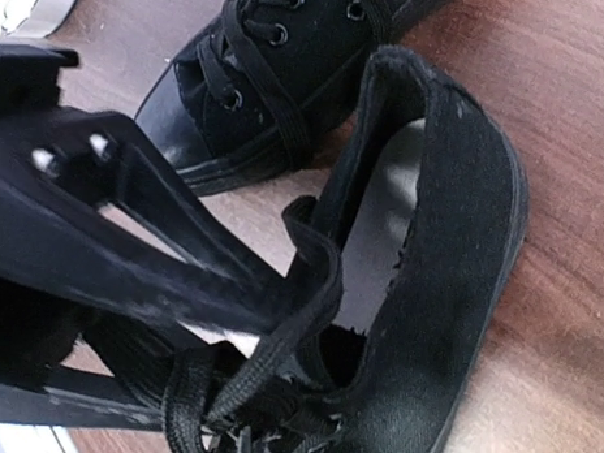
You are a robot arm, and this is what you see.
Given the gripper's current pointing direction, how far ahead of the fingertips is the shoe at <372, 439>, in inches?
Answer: 0.9
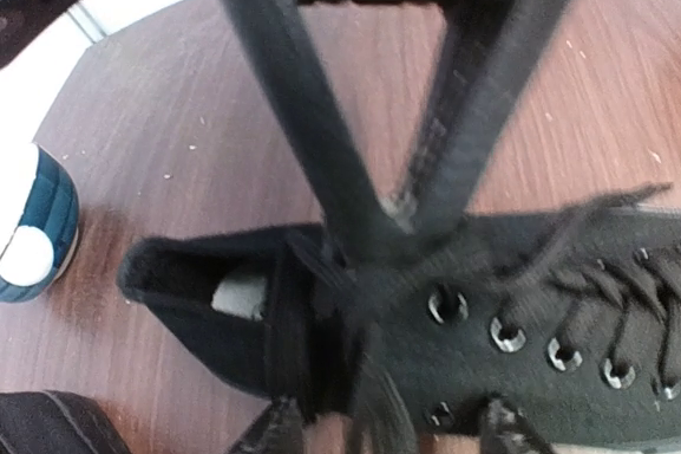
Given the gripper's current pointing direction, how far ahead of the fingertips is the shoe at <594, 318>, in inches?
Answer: 0.3
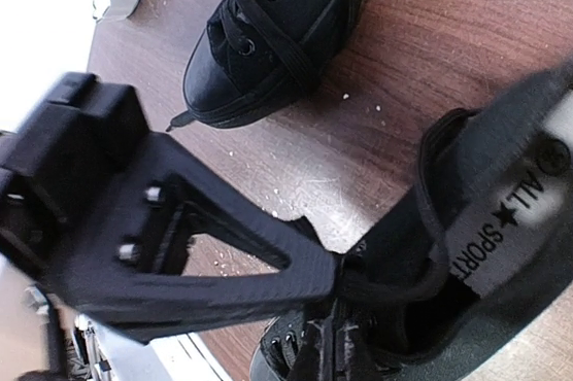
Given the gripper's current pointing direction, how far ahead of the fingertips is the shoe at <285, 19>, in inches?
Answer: 4.4
